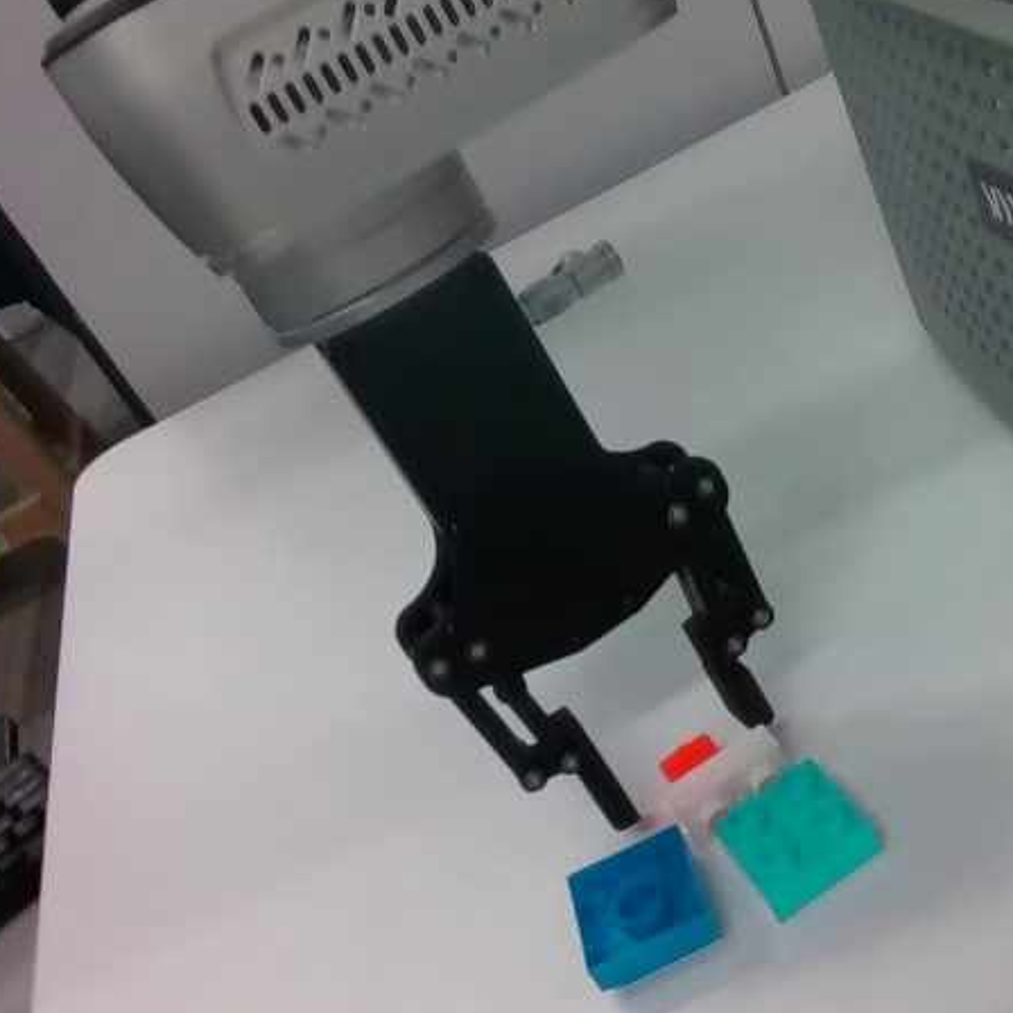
Q1. A vertical line sweeps across the photo from left to right. Which does it reach last, the teal block at (799, 833) or the blue block at (643, 912)?
A1. The teal block.

Q2. If the camera wanted to lean toward the small red block at (699, 751), which way would it lean, right or left?
A2. Right.

